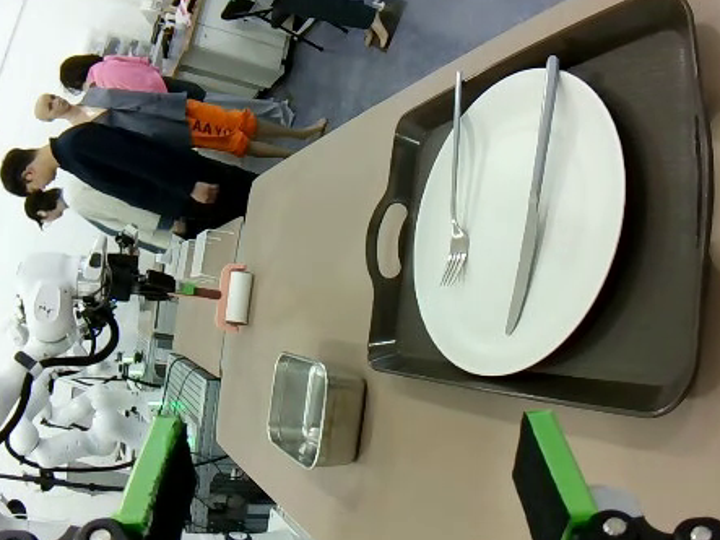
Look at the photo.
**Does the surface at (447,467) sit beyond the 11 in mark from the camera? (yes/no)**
yes

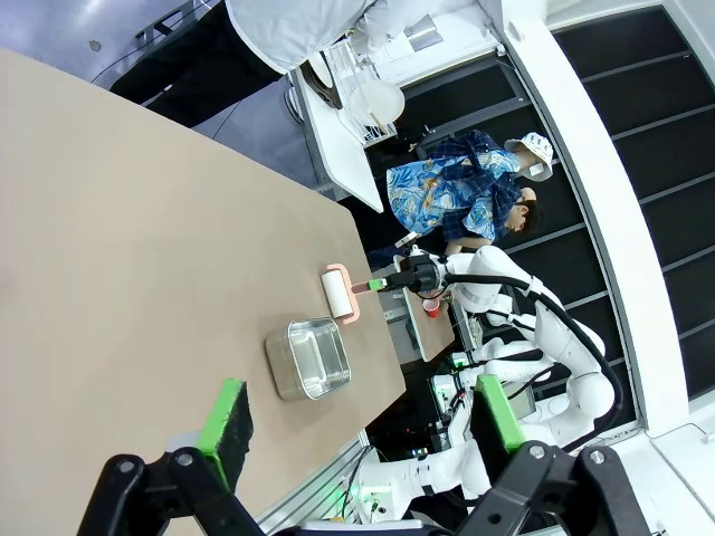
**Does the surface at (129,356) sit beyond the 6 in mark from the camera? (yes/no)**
yes

